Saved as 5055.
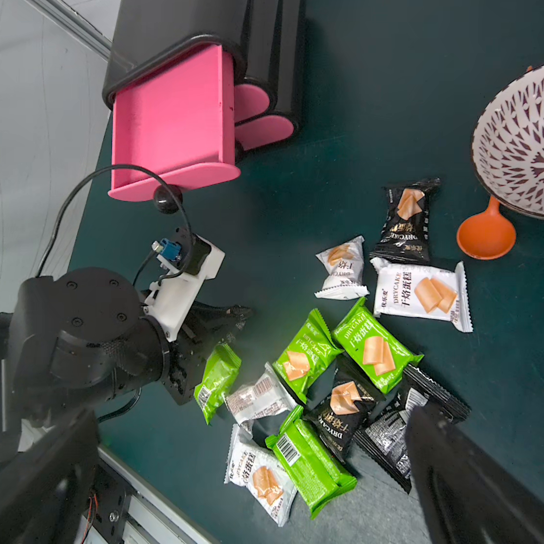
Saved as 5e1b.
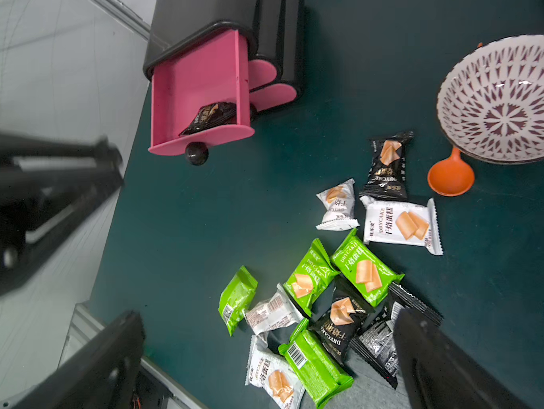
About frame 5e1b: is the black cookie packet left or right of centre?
Right
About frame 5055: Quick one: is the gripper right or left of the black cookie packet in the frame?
Left
